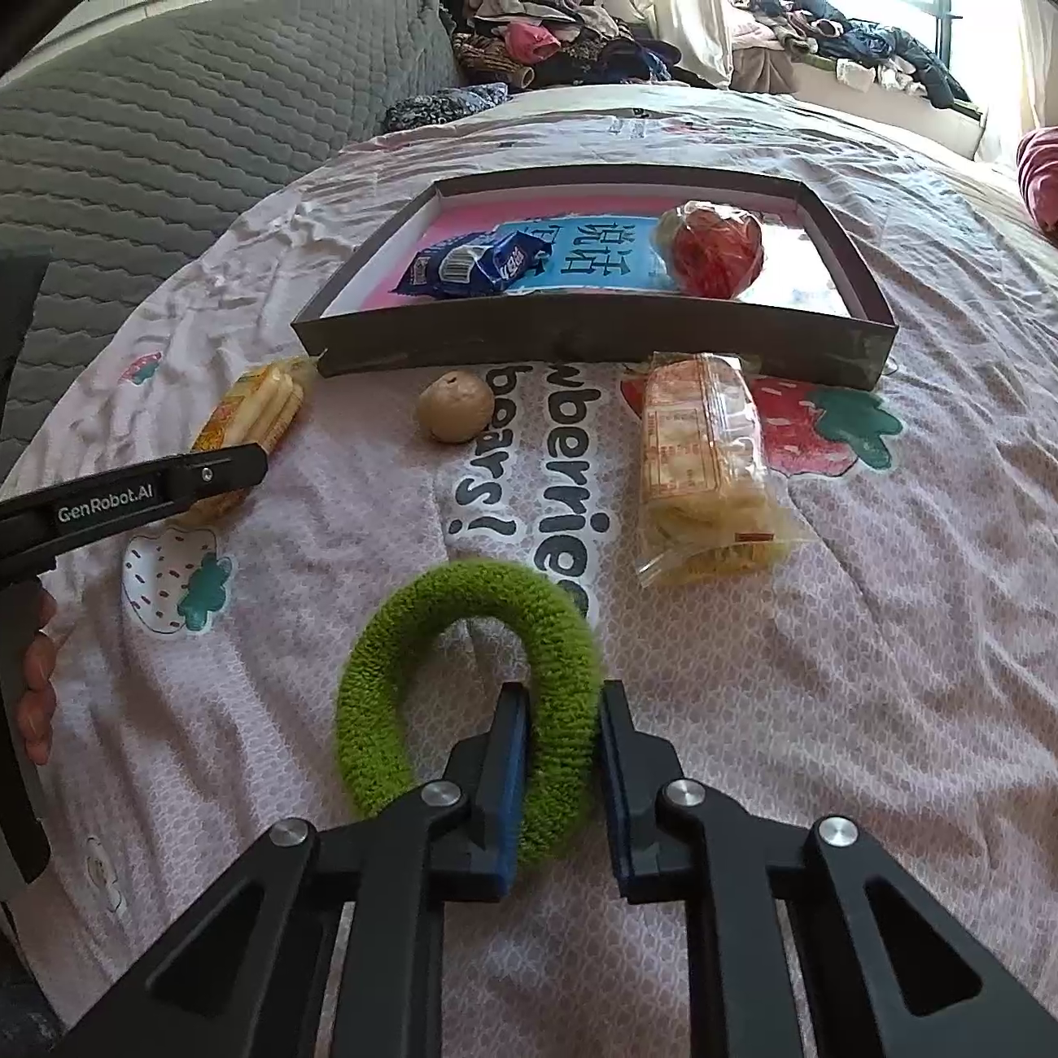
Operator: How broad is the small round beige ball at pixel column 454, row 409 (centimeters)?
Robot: 3.2 centimeters
